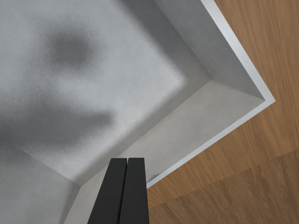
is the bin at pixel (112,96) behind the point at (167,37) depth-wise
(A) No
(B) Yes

(B) Yes

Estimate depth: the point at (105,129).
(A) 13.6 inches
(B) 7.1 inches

(B) 7.1 inches

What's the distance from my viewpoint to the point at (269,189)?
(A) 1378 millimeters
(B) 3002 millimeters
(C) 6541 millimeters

(A) 1378 millimeters

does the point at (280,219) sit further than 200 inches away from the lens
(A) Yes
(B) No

(B) No

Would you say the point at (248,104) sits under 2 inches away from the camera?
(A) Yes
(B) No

(B) No

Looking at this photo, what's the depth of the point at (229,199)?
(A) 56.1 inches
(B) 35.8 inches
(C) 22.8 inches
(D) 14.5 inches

(A) 56.1 inches

